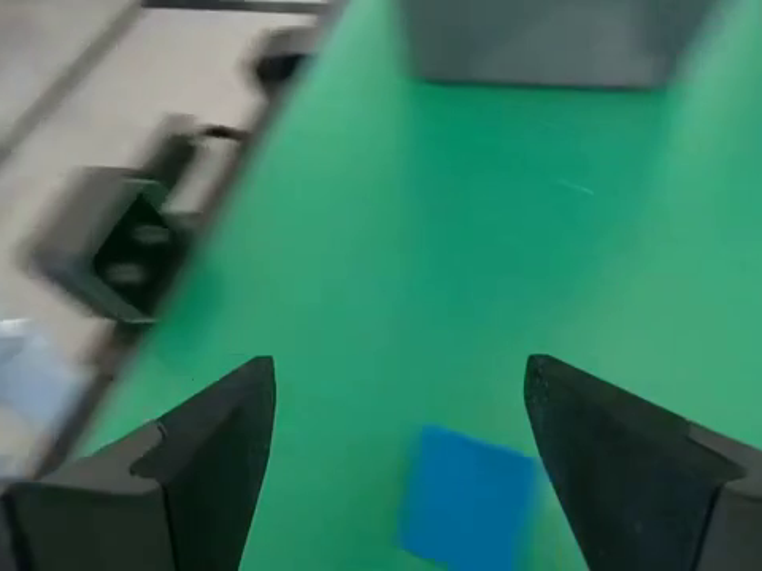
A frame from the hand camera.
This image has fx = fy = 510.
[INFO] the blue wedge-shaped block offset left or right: right 0.025 m
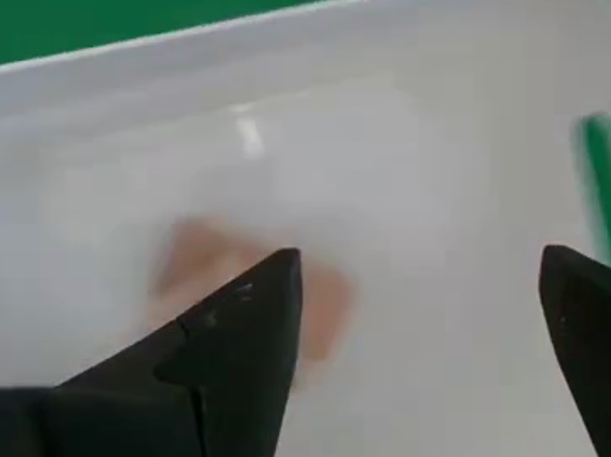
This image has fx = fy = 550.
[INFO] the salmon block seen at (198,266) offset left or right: left 0.069 m
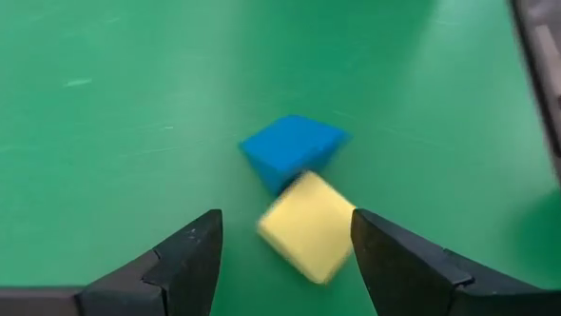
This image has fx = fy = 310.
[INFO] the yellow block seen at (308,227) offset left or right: right 0.008 m
